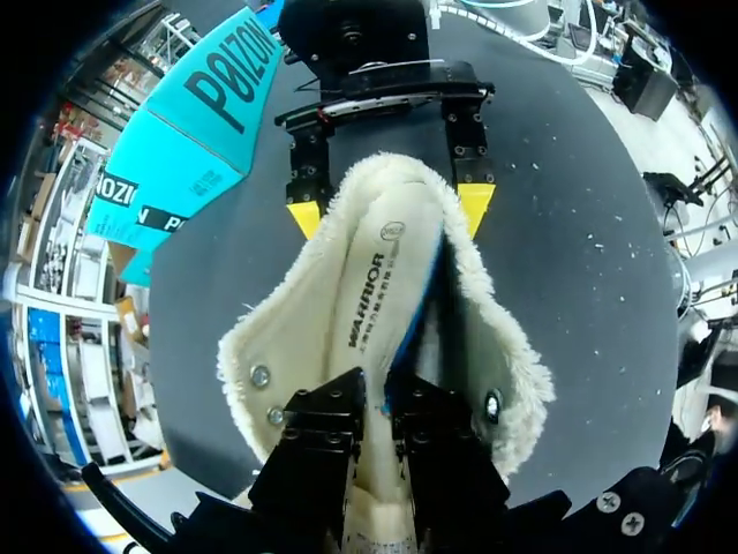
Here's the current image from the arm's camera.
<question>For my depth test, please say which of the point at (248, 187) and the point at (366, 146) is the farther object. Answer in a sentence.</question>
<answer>For the point at (248, 187) versus the point at (366, 146), the deeper object is the point at (248, 187).</answer>
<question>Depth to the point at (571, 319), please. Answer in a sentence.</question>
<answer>The point at (571, 319) sits 11.8cm from the camera.</answer>
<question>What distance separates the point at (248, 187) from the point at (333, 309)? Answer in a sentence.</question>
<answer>The real-world distance between the point at (248, 187) and the point at (333, 309) is approximately 19.9cm.</answer>
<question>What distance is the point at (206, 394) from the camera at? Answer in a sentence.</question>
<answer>The point at (206, 394) is at a depth of 20.3cm.</answer>
